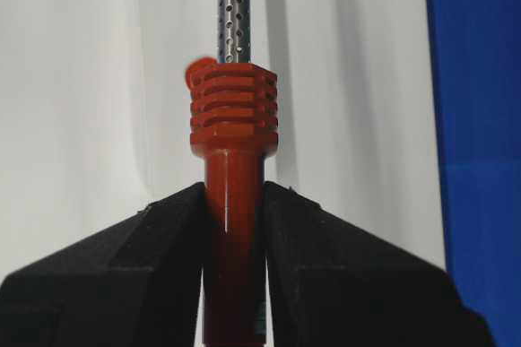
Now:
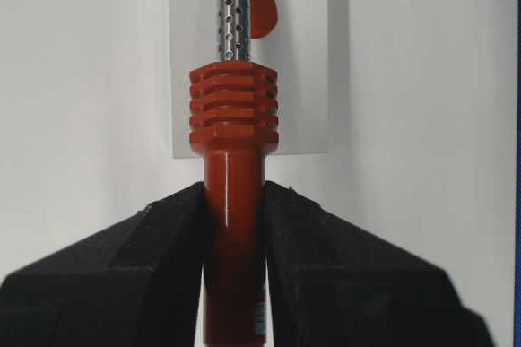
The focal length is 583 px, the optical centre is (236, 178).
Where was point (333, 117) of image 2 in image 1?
[282, 161]
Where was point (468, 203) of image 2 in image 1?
[400, 227]
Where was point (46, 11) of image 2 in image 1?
[47, 85]
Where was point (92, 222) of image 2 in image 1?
hidden
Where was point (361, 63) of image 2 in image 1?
[304, 116]
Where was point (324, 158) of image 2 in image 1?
hidden
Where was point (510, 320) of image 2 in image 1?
hidden
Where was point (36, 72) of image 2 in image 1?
[39, 134]
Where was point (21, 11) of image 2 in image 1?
[27, 86]
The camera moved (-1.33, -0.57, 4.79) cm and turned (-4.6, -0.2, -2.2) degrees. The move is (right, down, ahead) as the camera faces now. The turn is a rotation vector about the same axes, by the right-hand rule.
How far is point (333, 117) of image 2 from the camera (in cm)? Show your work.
Same point in image 1: (282, 161)
Lens distortion: small
With the camera's turn undone = (282, 161) rotated by (4.6, 0.2, 2.2) degrees = (286, 116)
Parallax in x = 286 − 333 = -47 px
Pixels from centre = 286 − 236 = 50 px
Depth = (focal length × move right − pixels from centre × move ahead) / parallax = (583 × (-1.33) − 50 × 4.79) / (-47) = (-775.39 − 239.5) / (-47) = -1014.89 / (-47) = 21.6 cm
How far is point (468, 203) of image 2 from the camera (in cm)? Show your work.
Same point in image 1: (400, 227)
Lens distortion: small
With the camera's turn undone = (400, 227) rotated by (4.6, 0.2, 2.2) degrees = (400, 186)
Parallax in x = 400 − 468 = -68 px
Pixels from centre = 400 − 236 = 164 px
Depth = (focal length × move right − pixels from centre × move ahead) / parallax = (583 × (-1.33) − 164 × 4.79) / (-68) = (-775.39 − 785.56) / (-68) = -1560.95 / (-68) = 23.0 cm
